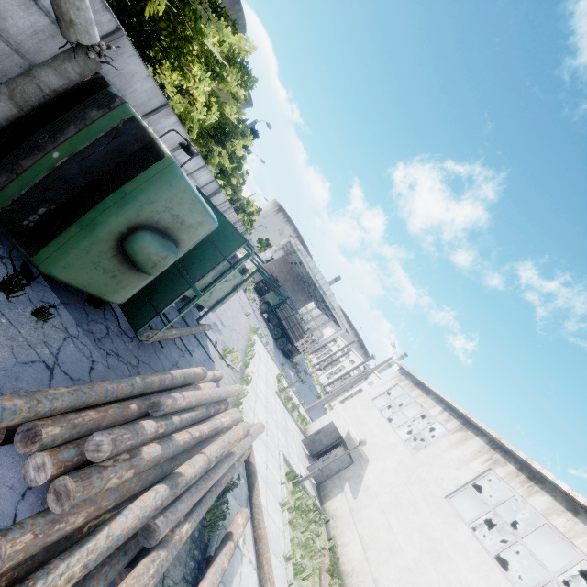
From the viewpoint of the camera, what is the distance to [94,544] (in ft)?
10.2

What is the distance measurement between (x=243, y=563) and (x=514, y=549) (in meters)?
25.0

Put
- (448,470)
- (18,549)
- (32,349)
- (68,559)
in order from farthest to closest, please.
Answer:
(448,470)
(32,349)
(68,559)
(18,549)

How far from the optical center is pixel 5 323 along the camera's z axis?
4348 millimetres

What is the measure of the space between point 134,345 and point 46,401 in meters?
4.00

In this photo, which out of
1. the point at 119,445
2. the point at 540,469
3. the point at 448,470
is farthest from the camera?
the point at 448,470

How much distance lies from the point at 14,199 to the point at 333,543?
14728 millimetres

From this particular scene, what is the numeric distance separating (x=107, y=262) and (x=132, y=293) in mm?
1089

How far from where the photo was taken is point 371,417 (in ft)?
57.3

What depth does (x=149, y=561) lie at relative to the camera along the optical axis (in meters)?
3.60

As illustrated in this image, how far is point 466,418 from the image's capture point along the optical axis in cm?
1376

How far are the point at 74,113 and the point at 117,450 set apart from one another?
5389 mm

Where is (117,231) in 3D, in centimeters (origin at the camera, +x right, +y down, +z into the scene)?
(-296, -104, 494)

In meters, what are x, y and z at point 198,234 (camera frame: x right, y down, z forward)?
(-1.99, -1.24, 6.16)

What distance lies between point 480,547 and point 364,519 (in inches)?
169

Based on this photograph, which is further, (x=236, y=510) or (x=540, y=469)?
(x=540, y=469)

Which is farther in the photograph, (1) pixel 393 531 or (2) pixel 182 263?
(1) pixel 393 531

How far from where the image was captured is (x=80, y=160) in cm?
478

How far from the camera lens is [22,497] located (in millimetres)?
3342

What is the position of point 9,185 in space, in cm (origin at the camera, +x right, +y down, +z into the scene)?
(-458, -174, 473)

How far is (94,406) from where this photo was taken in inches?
165

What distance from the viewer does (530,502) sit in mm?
9523

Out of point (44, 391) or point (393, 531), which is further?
point (393, 531)
